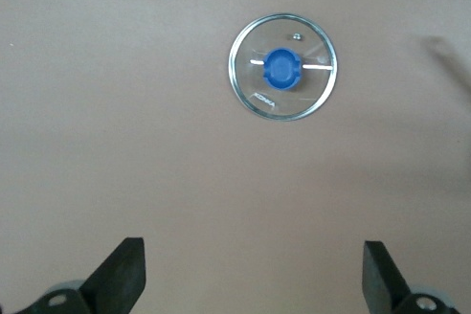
The lid is positioned to the gripper's right.
To be level with the lid, the gripper must still advance 16 inches.
For the arm to point straight at the lid, its up/down shift in the gripper's own frame is 5 inches up.
